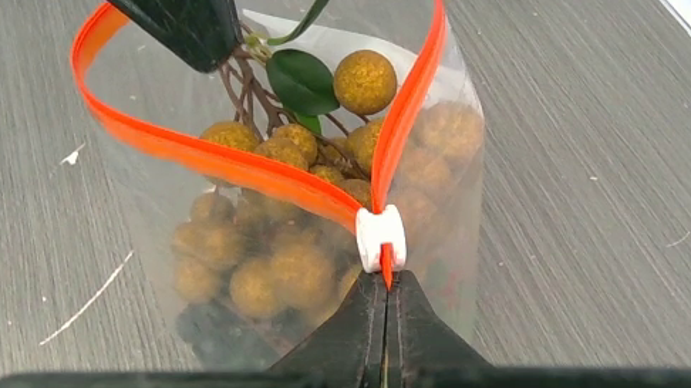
To pick up the green leaf @ (299, 76), how wide is it across? Answer in cm. 2.8
Compute the depth of the yellow fruit @ (366, 76) in camera coordinates. Answer in cm. 23.7
